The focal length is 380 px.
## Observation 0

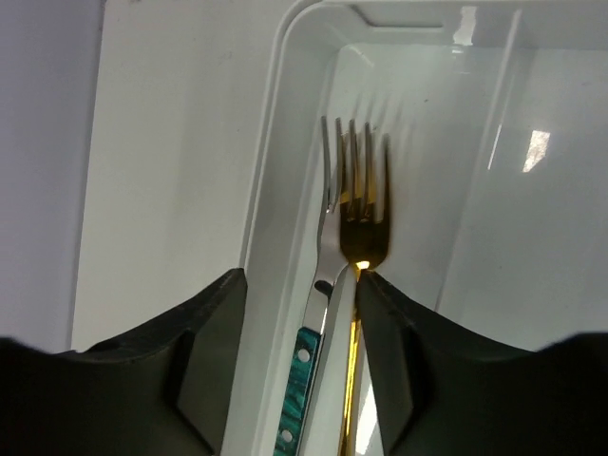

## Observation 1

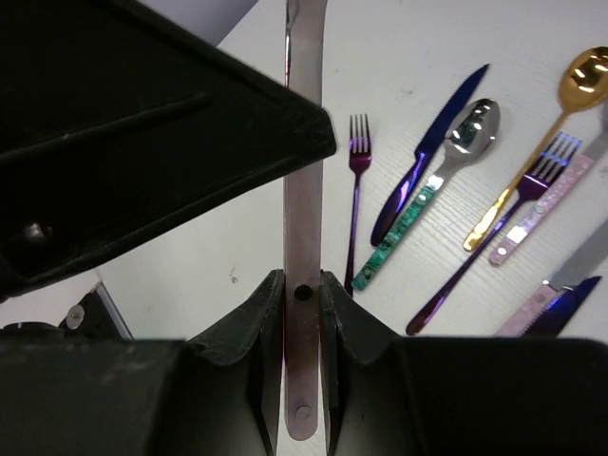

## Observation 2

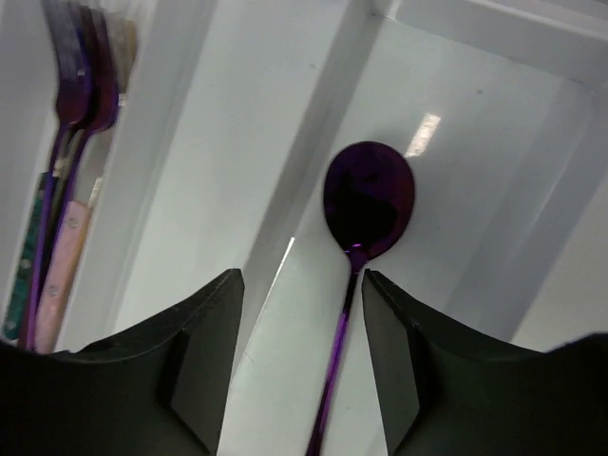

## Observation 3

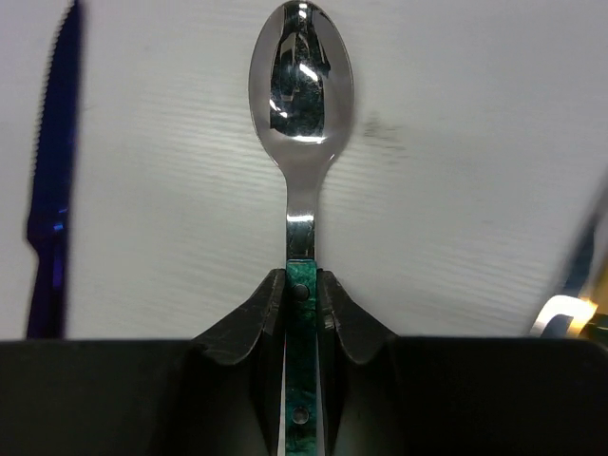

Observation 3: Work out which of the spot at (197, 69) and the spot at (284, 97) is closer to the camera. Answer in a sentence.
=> It's the spot at (284, 97).
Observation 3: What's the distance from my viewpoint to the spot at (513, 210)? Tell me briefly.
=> About 14 cm.
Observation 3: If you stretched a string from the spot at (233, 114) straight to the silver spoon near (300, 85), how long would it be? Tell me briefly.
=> 4 cm
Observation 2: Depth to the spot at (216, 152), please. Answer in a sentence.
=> I'd say 19 cm.
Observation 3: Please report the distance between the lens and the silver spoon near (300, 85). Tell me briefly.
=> Looks like 13 cm.
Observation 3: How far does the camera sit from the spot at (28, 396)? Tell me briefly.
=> Close to 3 cm.
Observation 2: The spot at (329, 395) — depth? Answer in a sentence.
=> I'd say 19 cm.
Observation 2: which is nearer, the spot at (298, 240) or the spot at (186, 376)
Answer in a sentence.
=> It's the spot at (186, 376).
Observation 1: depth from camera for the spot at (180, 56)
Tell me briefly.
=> Roughly 8 cm.
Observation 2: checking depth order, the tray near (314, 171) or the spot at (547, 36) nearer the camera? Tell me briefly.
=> Going with the spot at (547, 36).
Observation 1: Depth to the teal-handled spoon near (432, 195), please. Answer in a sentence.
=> It's about 34 cm away.
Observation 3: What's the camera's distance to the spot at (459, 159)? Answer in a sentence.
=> It's 15 cm away.
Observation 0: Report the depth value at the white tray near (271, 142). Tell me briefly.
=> About 15 cm.
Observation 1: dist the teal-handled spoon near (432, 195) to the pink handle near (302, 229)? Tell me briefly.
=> Just about 26 cm.
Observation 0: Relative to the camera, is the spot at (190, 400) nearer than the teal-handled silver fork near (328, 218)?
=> yes
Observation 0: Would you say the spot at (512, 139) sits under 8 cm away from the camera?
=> no
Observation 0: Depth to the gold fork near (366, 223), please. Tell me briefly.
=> Roughly 17 cm from the viewpoint.
